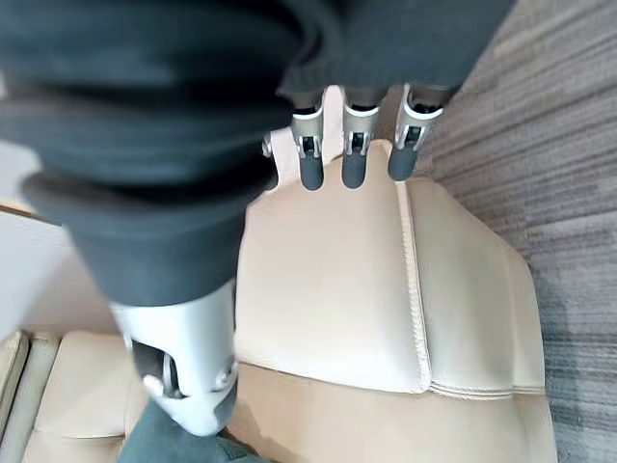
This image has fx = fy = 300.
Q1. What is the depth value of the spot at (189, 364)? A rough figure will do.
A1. Somewhere near 3 inches.

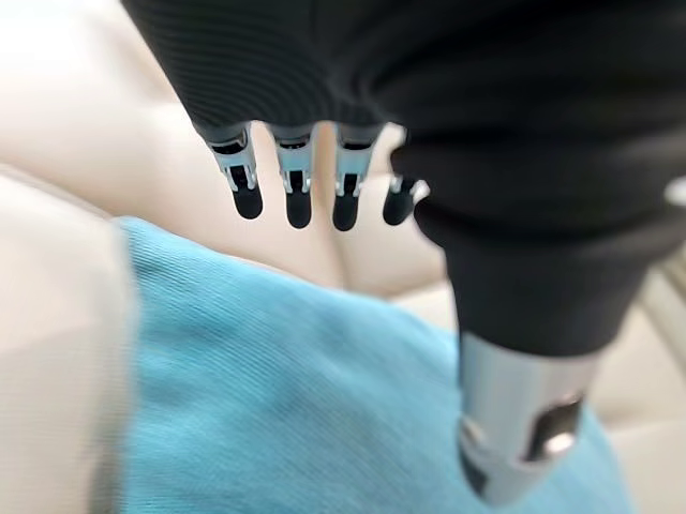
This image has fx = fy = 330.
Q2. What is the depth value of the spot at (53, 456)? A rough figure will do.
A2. Somewhere near 5 inches.

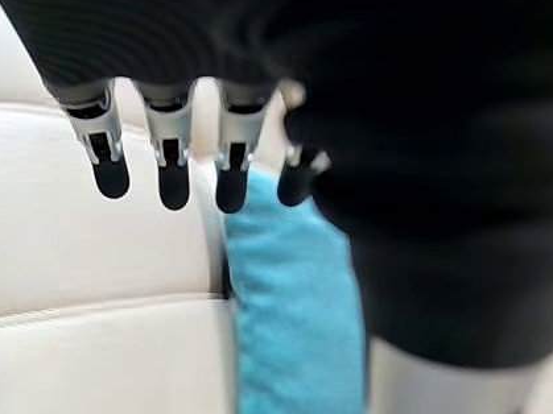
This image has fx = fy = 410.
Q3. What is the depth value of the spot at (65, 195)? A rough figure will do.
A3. Somewhere near 14 inches.

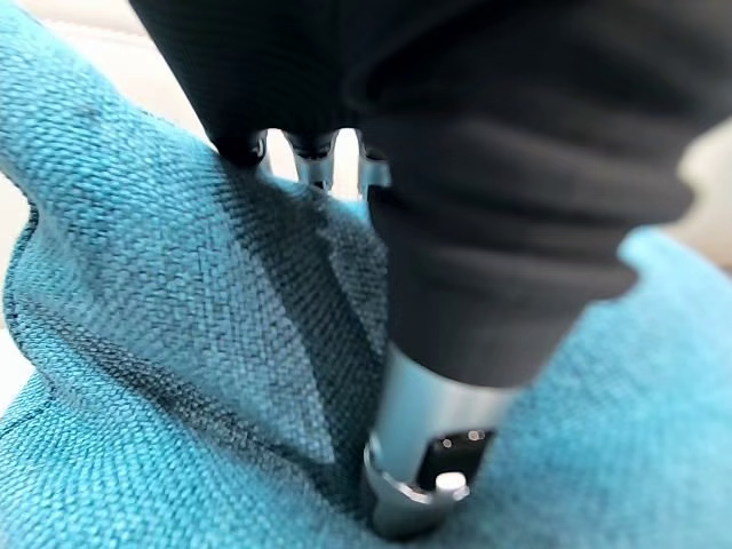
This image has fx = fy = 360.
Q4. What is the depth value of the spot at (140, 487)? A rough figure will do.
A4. Somewhere near 3 inches.

